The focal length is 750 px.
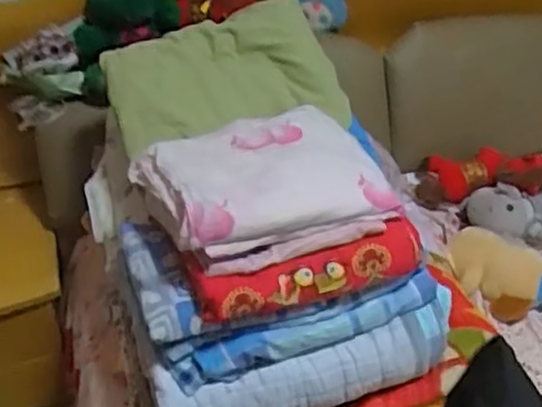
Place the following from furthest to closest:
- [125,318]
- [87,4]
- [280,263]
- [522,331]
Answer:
[87,4] → [522,331] → [125,318] → [280,263]

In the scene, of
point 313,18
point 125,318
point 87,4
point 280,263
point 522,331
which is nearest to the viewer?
point 280,263

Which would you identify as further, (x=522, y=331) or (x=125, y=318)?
(x=522, y=331)

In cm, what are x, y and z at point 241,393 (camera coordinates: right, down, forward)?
(-4.3, 28.3, 111.4)

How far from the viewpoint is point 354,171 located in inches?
44.32

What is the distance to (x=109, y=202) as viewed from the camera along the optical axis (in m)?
1.424

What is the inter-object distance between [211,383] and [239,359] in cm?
5.5

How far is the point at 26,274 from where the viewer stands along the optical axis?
1783 mm

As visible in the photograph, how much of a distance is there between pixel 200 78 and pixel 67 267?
62.2 centimetres

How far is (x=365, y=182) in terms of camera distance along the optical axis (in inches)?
43.59

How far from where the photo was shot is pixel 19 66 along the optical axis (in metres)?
1.686

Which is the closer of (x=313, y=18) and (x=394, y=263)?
(x=394, y=263)

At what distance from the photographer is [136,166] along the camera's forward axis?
119.3 centimetres

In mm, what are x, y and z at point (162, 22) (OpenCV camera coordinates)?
(-245, -411, 1728)

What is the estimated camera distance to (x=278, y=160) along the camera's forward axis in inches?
43.66

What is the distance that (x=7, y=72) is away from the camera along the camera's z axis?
168.7cm

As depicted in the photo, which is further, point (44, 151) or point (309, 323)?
point (44, 151)

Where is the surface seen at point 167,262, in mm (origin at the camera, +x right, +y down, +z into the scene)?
(-161, 92, 1170)

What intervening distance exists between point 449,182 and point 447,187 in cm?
1.3

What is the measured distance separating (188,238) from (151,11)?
0.886 metres

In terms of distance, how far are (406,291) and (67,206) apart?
0.914 meters

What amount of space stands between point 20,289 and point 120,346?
52.8cm

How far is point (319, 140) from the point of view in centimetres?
117.3
